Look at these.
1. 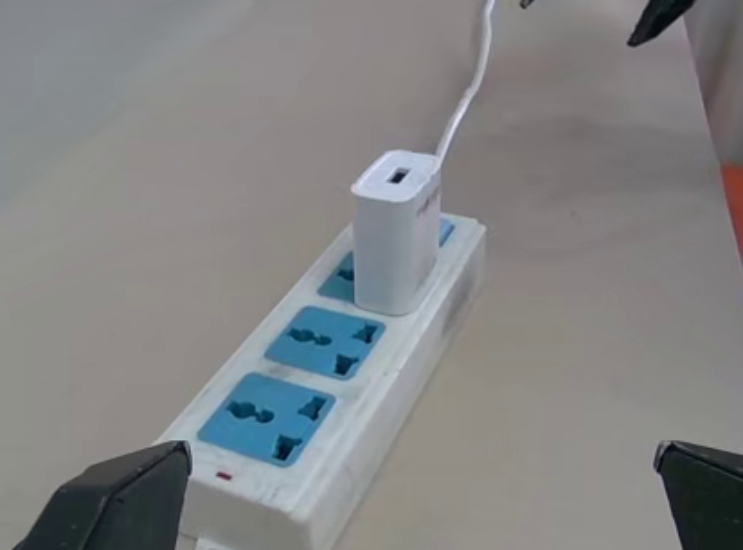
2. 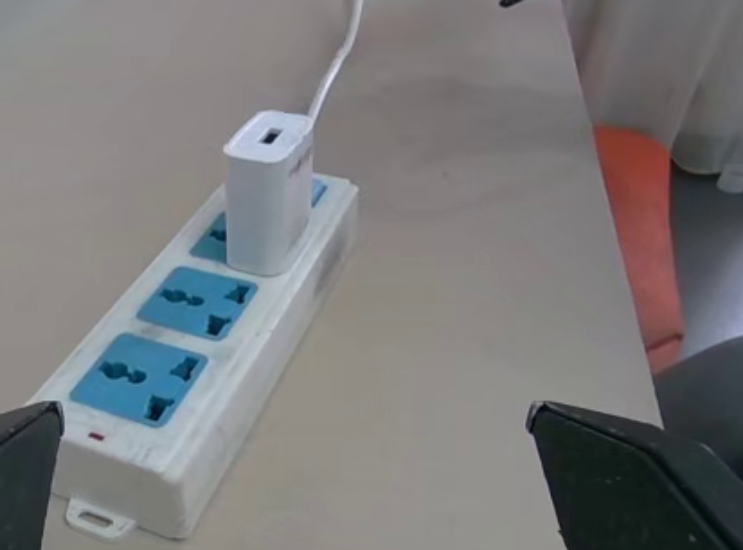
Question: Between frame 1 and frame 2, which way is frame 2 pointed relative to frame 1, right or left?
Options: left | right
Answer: right

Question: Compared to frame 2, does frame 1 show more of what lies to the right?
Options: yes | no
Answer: no

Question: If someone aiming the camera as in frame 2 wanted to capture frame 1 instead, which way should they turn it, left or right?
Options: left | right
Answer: left

